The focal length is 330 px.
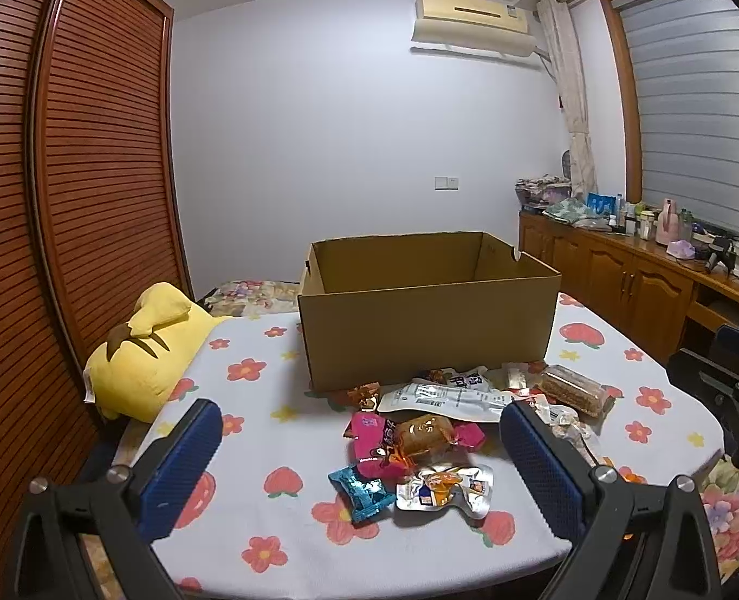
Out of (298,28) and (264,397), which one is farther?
(298,28)

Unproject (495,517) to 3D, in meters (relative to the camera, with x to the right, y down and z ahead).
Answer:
(0.100, 0.170, 0.207)

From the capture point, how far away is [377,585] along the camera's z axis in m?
0.163

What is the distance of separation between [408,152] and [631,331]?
5.606 ft

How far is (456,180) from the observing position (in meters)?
2.142

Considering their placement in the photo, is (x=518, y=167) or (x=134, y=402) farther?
(x=518, y=167)

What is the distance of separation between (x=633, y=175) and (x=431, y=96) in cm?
139.9

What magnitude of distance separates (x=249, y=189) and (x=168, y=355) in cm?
171.0

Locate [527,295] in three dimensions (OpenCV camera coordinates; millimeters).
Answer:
(181, -6, 349)

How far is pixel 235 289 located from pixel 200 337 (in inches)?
28.78

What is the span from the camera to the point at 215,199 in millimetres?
2038

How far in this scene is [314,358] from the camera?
35.2cm

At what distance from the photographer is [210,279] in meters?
2.244

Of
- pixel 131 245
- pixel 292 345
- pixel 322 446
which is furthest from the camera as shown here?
pixel 131 245

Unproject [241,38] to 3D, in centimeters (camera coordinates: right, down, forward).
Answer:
(-85.9, -179.5, 162.4)

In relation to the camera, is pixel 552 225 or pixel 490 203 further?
pixel 490 203

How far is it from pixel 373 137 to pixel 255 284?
1241mm

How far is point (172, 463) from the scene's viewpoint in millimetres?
69

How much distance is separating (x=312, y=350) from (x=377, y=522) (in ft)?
0.624

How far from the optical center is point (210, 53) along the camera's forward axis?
1635 mm

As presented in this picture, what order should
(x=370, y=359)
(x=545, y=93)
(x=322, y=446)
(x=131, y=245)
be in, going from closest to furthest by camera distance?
(x=322, y=446) < (x=370, y=359) < (x=131, y=245) < (x=545, y=93)

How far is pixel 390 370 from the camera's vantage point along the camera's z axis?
0.370 meters

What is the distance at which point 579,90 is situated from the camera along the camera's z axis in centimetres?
154.8
